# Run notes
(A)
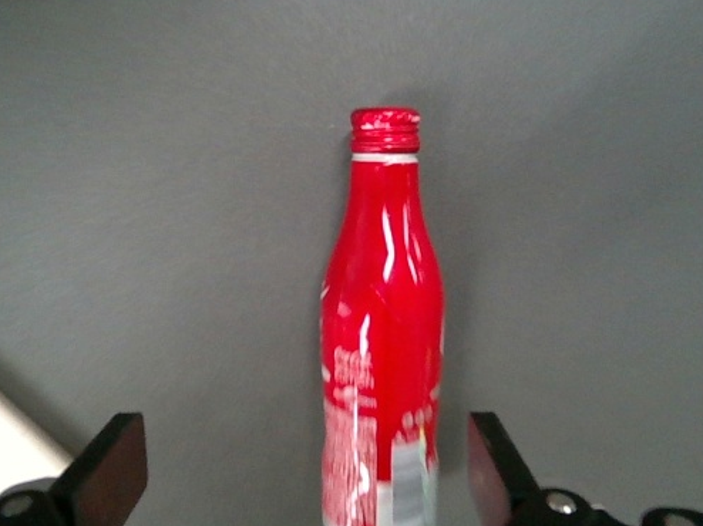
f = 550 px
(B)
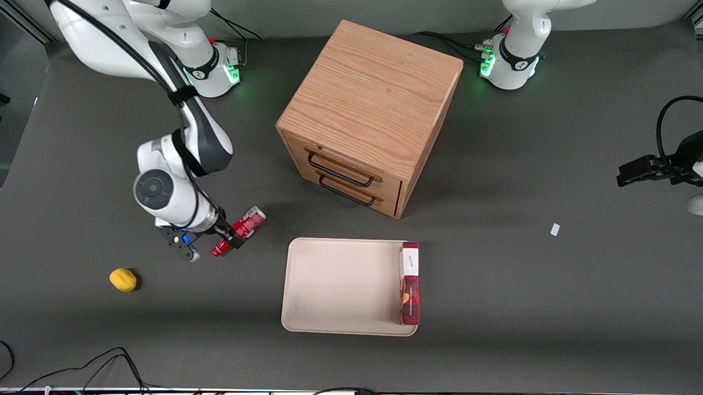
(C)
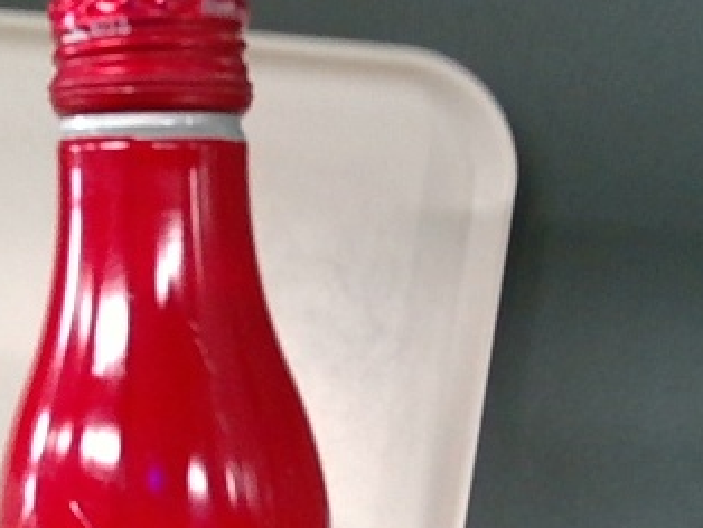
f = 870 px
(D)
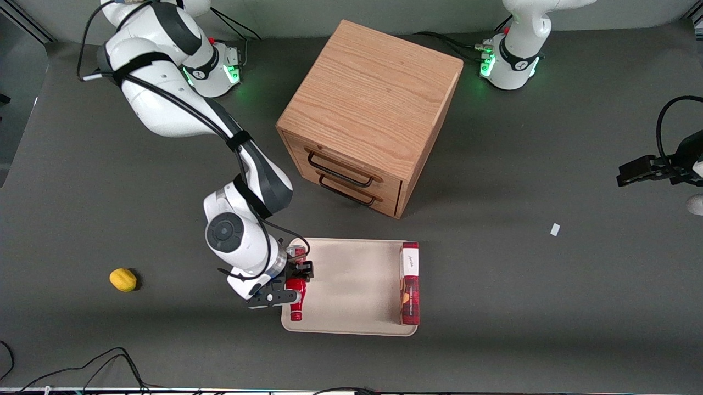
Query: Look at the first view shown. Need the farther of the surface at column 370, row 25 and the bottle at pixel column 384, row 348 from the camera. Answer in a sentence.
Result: The surface at column 370, row 25, it's more distant.
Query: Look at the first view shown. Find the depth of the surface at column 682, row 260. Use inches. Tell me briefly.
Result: Depth: 10.6 inches.
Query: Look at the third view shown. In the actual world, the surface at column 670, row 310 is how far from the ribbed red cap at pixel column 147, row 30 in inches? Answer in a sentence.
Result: My estimate is 8.0 inches.
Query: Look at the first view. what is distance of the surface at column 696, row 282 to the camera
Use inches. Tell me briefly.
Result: About 10.7 inches.
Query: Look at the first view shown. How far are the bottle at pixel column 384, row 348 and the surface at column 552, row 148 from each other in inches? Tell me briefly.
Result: Estimated: 5.1 inches.
